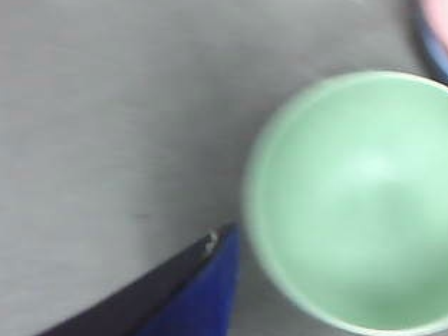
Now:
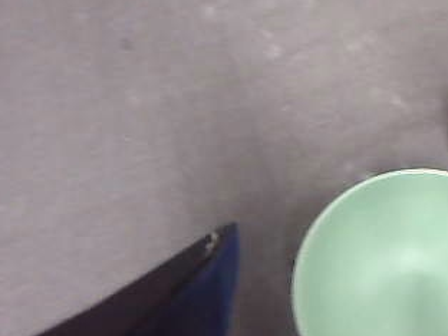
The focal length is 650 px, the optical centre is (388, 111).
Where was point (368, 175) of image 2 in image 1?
[322, 77]
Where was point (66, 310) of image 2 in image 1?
[8, 238]
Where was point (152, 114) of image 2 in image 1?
[82, 20]
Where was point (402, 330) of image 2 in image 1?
[370, 239]
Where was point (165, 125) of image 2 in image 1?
[98, 32]
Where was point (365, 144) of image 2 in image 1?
[321, 45]
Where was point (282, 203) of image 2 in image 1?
[234, 112]
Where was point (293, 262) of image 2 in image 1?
[248, 171]
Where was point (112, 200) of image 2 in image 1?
[46, 117]
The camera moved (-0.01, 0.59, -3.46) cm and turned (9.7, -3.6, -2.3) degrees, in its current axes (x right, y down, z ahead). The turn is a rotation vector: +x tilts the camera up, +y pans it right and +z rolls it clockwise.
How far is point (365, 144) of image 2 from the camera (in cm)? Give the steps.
Same point in image 1: (321, 45)
Lens distortion: small
Without the rotation = (321, 45) rotated by (-9.7, 3.6, 2.3) degrees = (363, 154)
Shift in y = 154 - 144 = 10 px
Pixels from centre = 154 - 111 = 43 px
Depth = (focal length * move down - pixels from centre * move ahead) / shift = (650 * 0.59 - 43 * (-3.46)) / 10 = (383.5 - (-148.78)) / 10 = 532.28 / 10 = 53.2 cm
